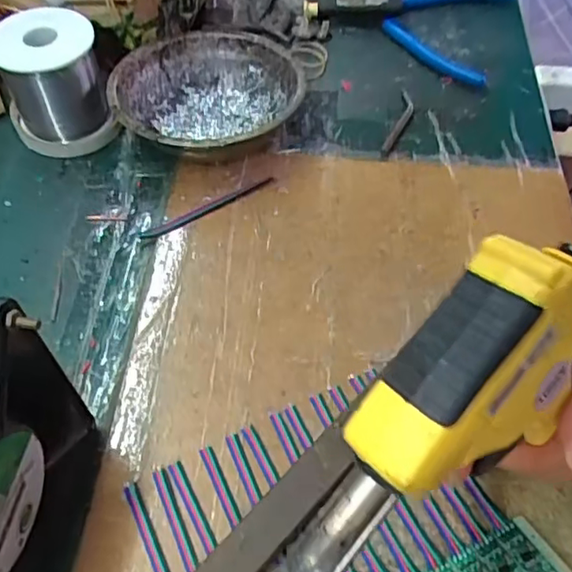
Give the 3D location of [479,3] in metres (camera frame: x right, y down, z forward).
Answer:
(0.170, -0.249, 0.527)

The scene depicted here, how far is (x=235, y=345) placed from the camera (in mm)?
326

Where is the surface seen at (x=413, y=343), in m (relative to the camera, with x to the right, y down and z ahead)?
(0.038, 0.017, 0.179)

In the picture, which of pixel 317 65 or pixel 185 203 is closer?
pixel 185 203

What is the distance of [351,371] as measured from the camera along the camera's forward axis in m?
0.320

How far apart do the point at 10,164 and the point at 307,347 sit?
0.247 m

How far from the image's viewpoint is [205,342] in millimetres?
327

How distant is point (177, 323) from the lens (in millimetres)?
333

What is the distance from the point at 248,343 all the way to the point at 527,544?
16.4cm

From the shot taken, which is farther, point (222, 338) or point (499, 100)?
point (499, 100)

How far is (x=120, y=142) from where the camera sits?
41.8cm

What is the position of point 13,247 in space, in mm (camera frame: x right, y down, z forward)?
(-168, -24, 368)

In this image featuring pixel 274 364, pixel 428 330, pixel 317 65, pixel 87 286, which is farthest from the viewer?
pixel 317 65

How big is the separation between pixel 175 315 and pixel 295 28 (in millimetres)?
281

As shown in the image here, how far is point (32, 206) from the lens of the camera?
0.387 m

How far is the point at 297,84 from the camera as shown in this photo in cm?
39.3

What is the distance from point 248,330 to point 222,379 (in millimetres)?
32

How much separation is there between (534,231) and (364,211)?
10.9cm

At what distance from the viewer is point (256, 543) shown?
0.827 feet

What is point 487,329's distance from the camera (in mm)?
169

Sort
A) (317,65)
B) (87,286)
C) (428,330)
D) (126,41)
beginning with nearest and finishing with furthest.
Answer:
(428,330), (87,286), (126,41), (317,65)

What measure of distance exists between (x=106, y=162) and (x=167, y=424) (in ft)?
0.654

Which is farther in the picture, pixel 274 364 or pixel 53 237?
pixel 53 237
